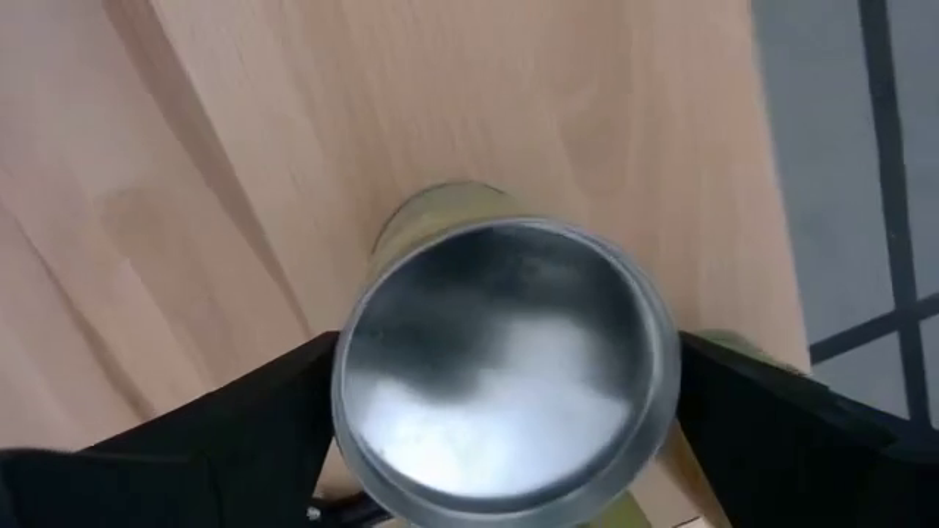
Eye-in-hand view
How far am I from the shiny-topped yellow-green can at (506, 373), measured at the fingertips? Tell me briefly.
Answer: Right now, the shiny-topped yellow-green can at (506, 373) is 1.3 cm from the gripper tips.
